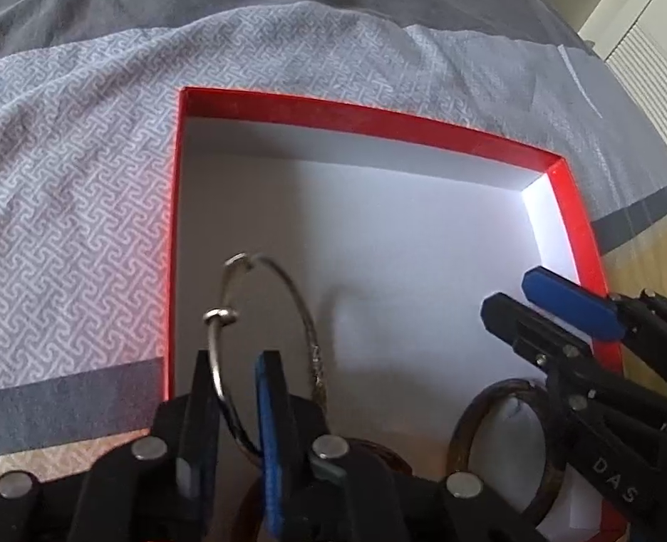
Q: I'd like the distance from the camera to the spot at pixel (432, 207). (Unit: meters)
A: Roughly 0.214 m.
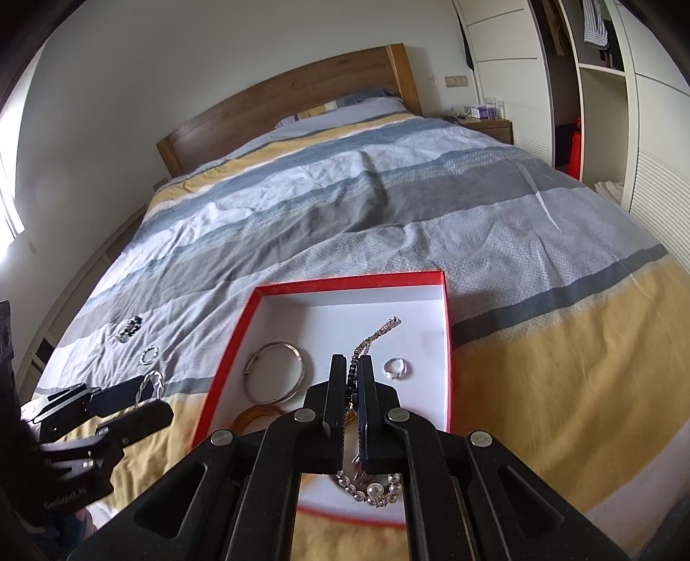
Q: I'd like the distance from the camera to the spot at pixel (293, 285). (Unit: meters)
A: Roughly 0.278 m.
